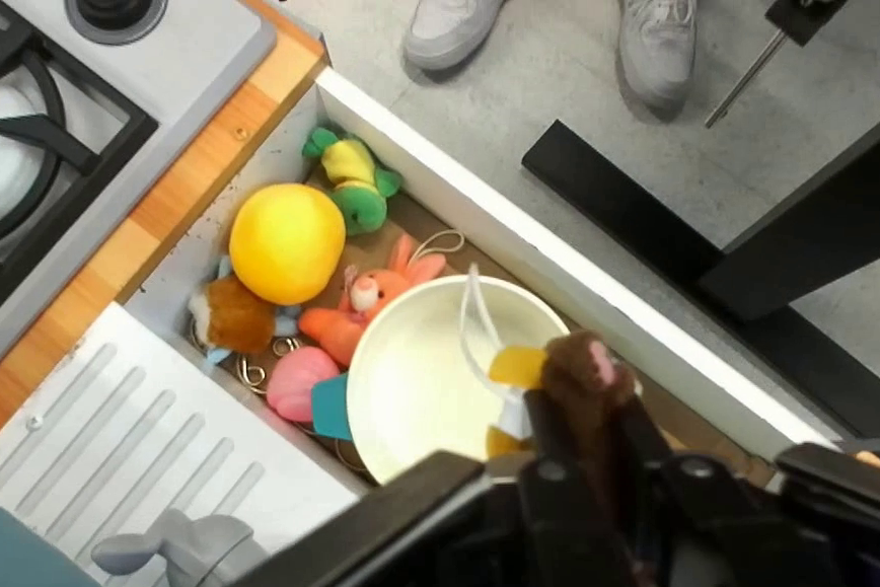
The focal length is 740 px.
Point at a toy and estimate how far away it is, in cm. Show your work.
Pixel: (367, 184)
Endpoints: (332, 131), (383, 221)
Span in pixels = sqrt((383 - 332)**2 + (221 - 131)**2) = 103 px
Physical span ~ 6.1 cm
Distance = focal length * physical span / span in pixels = 740 * 6.1 / 103 = 43.8 cm
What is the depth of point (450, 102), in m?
1.072
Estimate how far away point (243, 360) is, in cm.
43.4
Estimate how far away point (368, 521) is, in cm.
10.7
